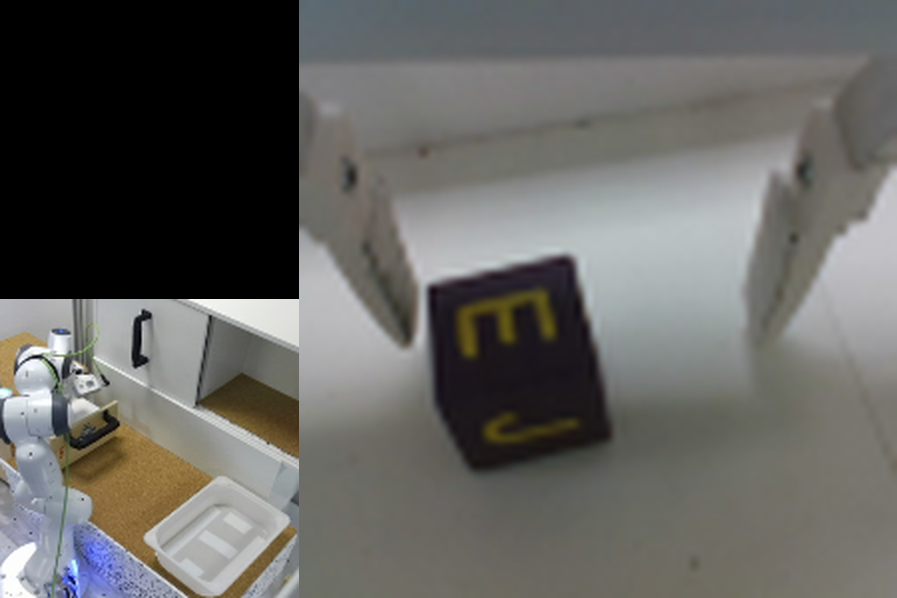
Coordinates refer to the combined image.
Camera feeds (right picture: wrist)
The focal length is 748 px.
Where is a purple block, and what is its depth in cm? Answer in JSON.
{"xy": [523, 367], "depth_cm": 15.0}
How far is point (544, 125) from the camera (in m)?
0.242
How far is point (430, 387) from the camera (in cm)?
18.8
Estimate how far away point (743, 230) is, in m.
0.208
